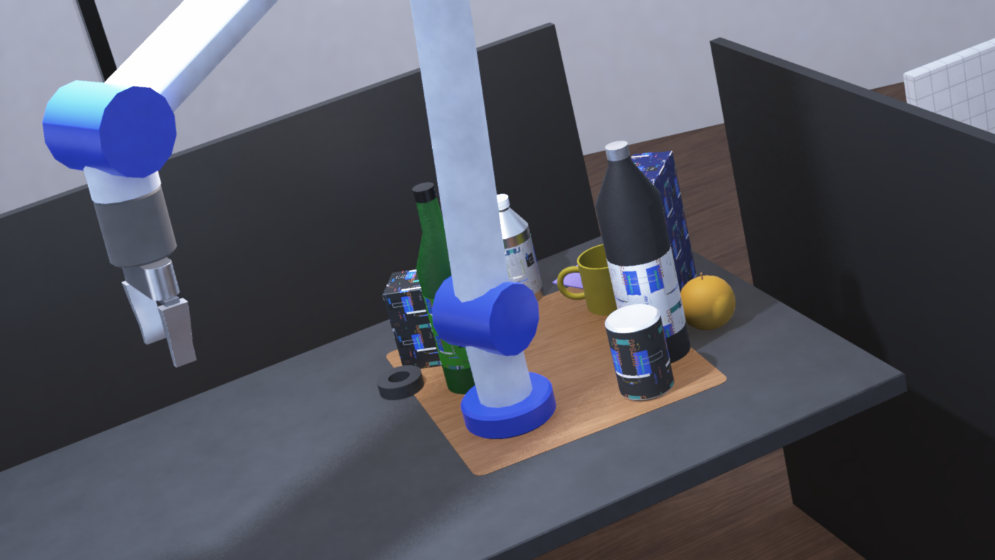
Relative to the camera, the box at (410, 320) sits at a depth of 2.47 m.
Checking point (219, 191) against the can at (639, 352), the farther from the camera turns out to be point (219, 191).
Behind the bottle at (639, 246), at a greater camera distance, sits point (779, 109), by 0.37 m.
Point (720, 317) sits 2.38 m from the camera.
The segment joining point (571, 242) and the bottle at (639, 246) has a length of 0.75 m.
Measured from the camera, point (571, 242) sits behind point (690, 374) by 0.71 m.
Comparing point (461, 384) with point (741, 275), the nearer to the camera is point (461, 384).
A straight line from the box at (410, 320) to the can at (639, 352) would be 0.39 m long.
